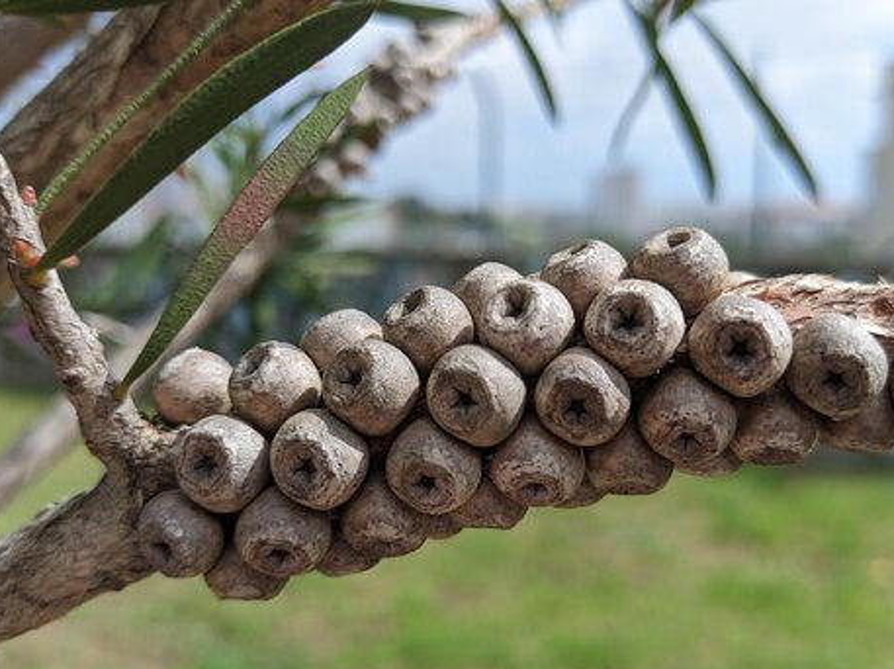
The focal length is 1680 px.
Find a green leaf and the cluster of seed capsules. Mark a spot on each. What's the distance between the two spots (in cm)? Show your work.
Green leaf: pixel (247, 220), depth ≈ 10.6 cm
Cluster of seed capsules: pixel (521, 409), depth ≈ 10.7 cm
Offset in the image plane ≈ 2.1 cm
Depth offset = 10.7 - 10.6 = 0.1 cm
Total distance = sqrt(offset in the image plane^2 + depth offset^2) = sqrt(2.1^2 + 0.1^2) = 2.1 cm
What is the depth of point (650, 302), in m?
0.10
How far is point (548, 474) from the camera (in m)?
0.11
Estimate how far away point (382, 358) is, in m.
0.11
